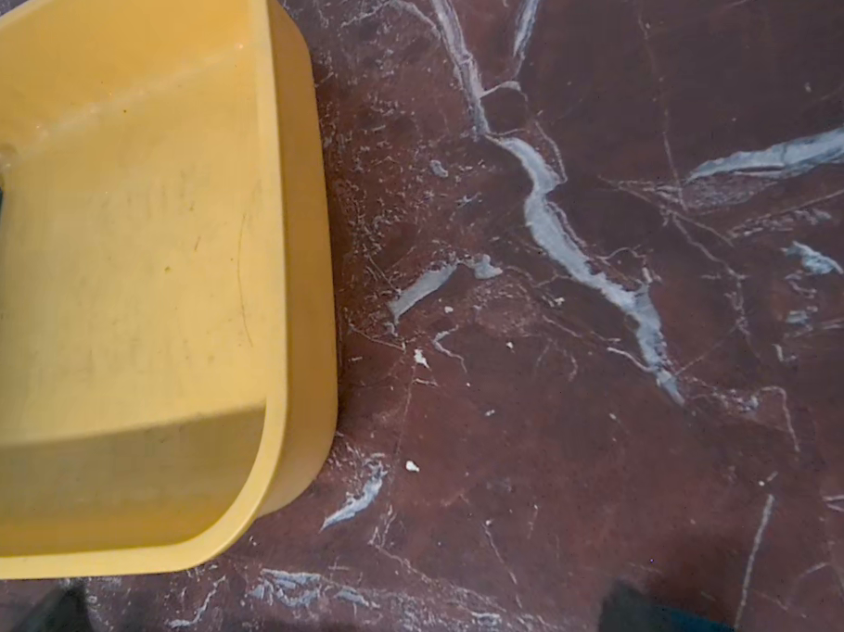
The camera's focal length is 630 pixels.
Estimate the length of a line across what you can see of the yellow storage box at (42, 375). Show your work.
Physical size ≈ 25.2 cm
Endpoints: (28, 3), (51, 576)
Size in the image = √((51 − 28)² + (576 − 3)²) = 573 px
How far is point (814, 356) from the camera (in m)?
0.198
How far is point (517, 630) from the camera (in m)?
0.221
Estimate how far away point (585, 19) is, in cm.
25.5
